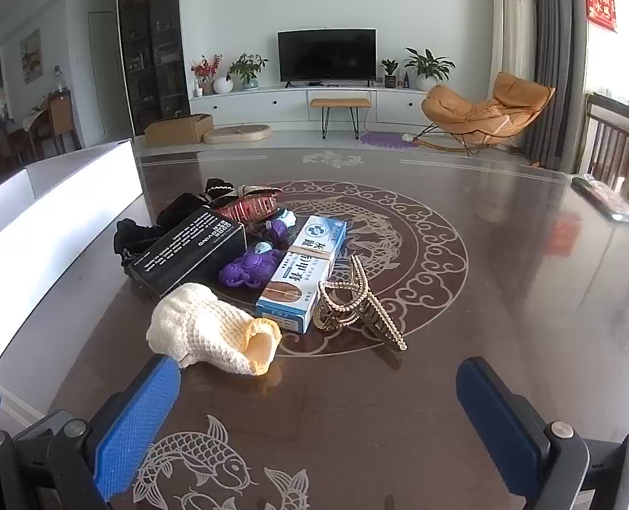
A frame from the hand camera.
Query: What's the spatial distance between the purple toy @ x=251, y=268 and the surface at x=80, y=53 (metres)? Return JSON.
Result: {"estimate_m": 5.010}
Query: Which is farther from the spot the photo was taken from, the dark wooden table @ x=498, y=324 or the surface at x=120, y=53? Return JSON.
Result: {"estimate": "surface at x=120, y=53"}
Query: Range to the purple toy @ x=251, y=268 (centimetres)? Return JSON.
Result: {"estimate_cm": 29.9}
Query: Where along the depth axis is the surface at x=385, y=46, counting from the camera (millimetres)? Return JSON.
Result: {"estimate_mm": 2475}
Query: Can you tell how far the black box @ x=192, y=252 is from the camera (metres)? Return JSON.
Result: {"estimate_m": 0.290}
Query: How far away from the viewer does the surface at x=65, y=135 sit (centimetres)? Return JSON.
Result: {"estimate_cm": 329.5}
